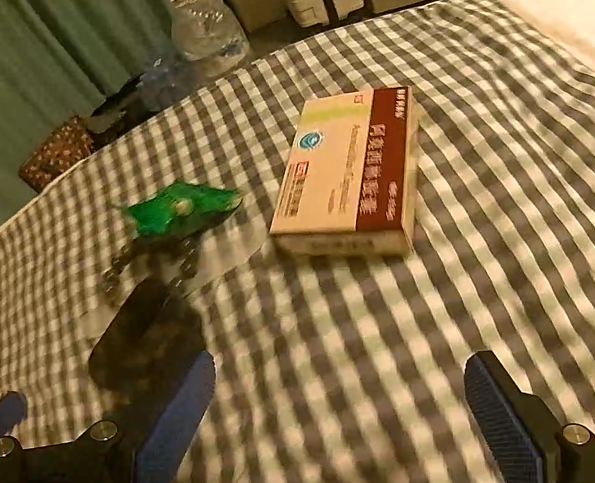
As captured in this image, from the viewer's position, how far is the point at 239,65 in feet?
4.350

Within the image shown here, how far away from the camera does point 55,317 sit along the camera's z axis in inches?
10.94

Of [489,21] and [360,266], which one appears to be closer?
[360,266]

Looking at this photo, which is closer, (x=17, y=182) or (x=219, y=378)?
(x=219, y=378)

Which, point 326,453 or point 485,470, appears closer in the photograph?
point 485,470

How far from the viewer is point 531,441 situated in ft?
0.210

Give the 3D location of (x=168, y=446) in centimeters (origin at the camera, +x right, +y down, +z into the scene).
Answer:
(-3.2, 4.8, 8.0)

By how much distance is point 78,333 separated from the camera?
26.1 cm

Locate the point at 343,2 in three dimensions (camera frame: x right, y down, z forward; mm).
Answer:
(153, -930, 1300)

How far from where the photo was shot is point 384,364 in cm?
17.7

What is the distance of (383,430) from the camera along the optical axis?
0.535 ft

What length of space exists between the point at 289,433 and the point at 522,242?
0.155 metres

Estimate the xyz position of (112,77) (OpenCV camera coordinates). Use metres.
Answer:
(-0.976, -0.841, 1.729)

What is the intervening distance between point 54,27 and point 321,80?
6.076 ft

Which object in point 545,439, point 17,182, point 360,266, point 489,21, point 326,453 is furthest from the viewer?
point 17,182

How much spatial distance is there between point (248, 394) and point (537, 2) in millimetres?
405

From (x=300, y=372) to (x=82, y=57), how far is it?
199.6 cm

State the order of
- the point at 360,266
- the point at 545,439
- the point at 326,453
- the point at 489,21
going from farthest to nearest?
the point at 489,21
the point at 360,266
the point at 326,453
the point at 545,439

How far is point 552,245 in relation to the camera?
174 mm

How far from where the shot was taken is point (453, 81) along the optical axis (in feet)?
0.799

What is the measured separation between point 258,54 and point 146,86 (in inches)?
18.86

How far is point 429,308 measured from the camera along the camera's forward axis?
18.3 cm

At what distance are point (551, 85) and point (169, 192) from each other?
278mm
